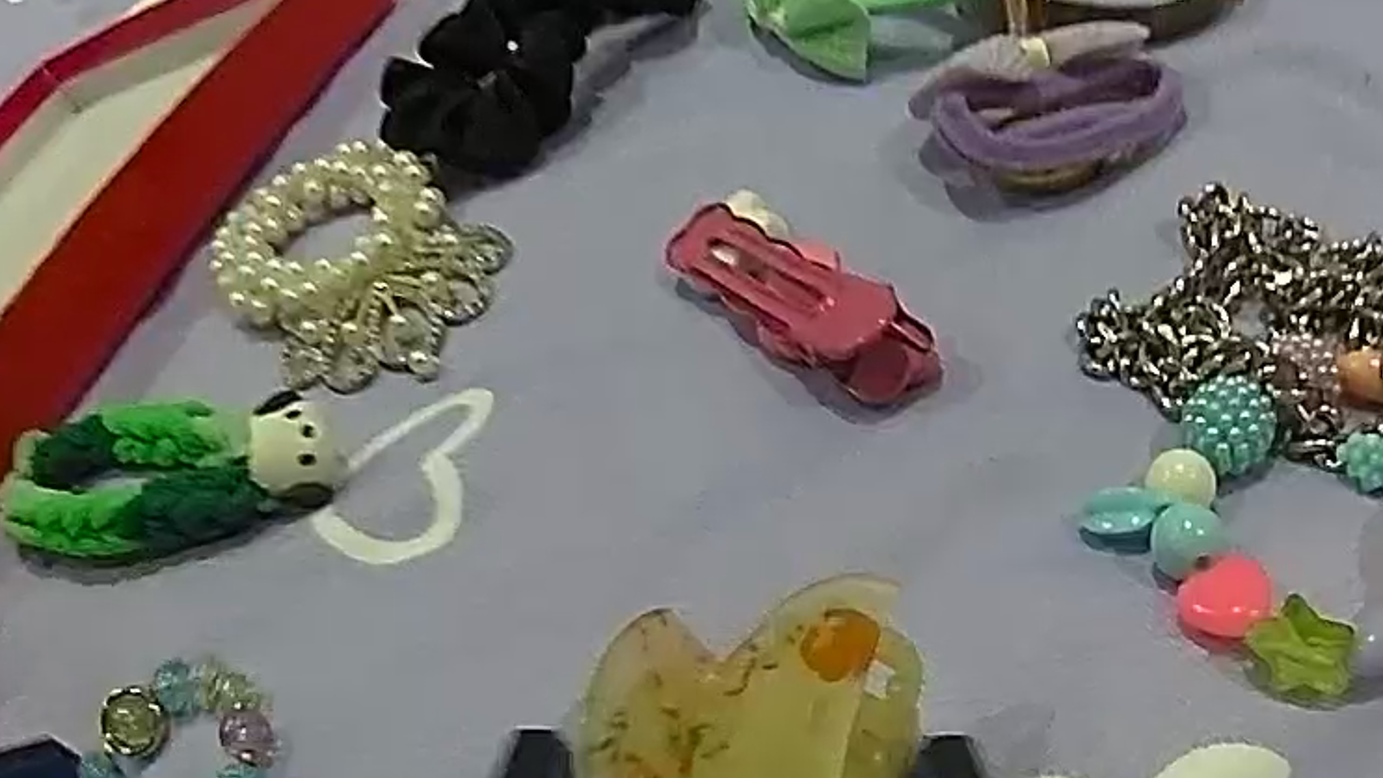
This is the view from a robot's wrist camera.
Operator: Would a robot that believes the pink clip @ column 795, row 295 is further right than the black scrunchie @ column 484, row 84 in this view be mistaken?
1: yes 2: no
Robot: 2
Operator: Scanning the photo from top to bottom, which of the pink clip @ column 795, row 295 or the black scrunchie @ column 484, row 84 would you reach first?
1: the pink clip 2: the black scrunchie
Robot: 2
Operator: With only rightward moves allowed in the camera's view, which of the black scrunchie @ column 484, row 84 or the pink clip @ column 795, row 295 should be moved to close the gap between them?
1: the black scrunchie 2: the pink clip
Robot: 1
